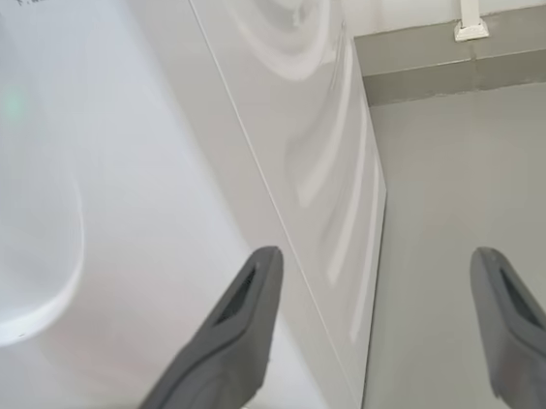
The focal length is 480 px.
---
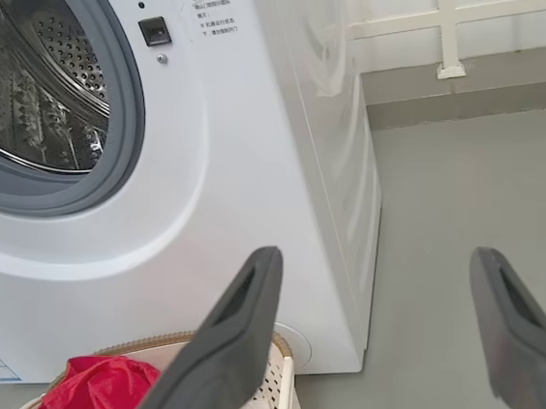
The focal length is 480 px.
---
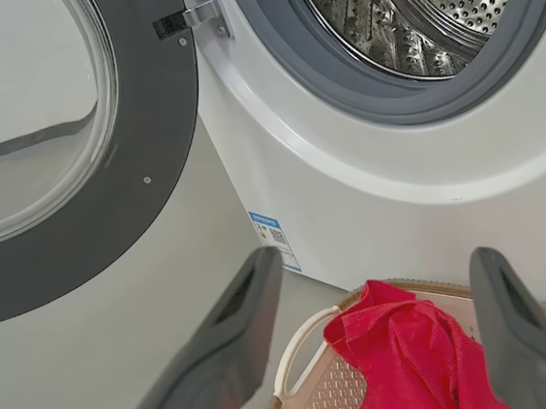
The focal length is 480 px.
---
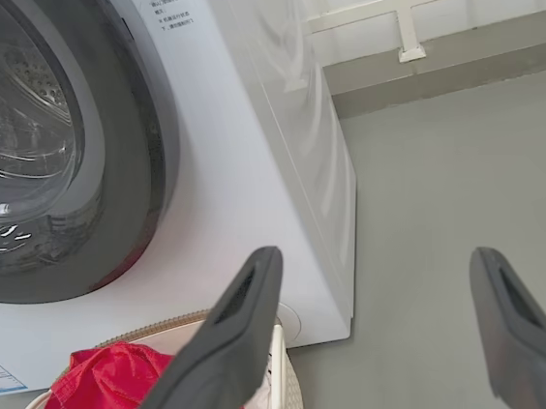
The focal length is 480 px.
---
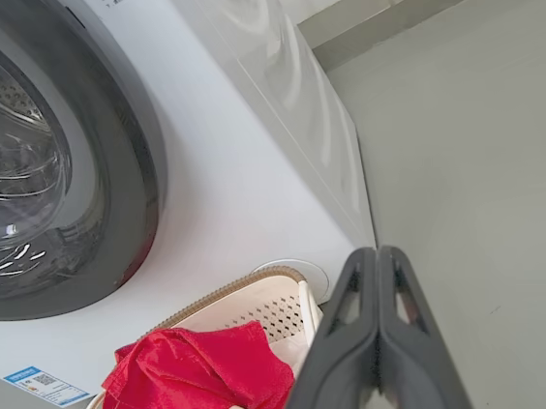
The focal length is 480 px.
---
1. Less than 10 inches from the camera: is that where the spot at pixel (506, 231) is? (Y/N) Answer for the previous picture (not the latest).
N
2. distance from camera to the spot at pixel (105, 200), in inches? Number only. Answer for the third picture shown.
22.4
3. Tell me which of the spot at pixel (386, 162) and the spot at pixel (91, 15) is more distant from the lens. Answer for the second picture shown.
spot at pixel (386, 162)
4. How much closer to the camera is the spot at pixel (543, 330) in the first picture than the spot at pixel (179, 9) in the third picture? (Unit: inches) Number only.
18.8
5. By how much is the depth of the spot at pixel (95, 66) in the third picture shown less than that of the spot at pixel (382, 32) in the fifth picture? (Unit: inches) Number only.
30.4
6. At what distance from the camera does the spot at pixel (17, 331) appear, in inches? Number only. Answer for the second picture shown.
29.4
